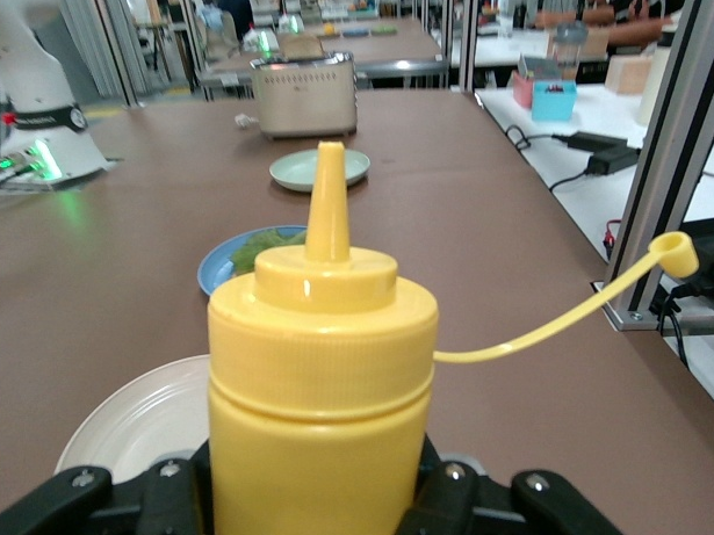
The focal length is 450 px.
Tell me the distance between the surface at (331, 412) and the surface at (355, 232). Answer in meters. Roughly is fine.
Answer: 0.62m
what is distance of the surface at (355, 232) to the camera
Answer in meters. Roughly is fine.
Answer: 0.70m
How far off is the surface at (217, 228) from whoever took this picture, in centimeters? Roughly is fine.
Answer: 74cm
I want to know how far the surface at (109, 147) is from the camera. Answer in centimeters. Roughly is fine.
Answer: 116cm
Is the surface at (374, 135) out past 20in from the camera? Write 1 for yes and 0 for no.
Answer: 1
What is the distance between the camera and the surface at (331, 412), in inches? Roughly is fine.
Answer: 4in
